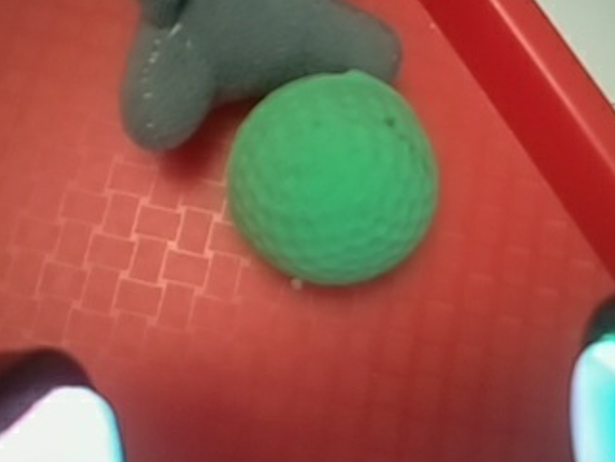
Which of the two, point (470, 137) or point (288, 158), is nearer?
point (288, 158)

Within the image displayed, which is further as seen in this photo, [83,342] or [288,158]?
[83,342]

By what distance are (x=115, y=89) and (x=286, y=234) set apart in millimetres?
62

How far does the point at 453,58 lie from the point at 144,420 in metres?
0.11

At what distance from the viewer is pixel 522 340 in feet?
0.49

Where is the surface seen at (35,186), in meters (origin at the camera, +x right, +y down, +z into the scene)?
(-0.062, -0.010, 0.146)

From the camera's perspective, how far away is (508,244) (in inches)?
5.97

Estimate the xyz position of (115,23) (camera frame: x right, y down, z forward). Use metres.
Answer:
(-0.047, -0.050, 0.152)

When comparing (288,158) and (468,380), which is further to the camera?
(468,380)

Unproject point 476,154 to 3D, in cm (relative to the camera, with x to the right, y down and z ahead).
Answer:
(4.1, -1.9, 15.3)

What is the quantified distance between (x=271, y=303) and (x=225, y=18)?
0.06 metres

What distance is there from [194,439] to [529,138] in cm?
10.4

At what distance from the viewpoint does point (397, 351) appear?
0.481ft

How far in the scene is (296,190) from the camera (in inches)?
4.56

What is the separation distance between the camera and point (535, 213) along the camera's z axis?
0.15 m

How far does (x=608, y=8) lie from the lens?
162 millimetres

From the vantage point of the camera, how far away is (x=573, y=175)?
14.5 centimetres

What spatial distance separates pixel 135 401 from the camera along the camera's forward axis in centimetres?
14.2

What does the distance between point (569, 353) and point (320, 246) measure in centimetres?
7.2

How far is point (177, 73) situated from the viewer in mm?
123
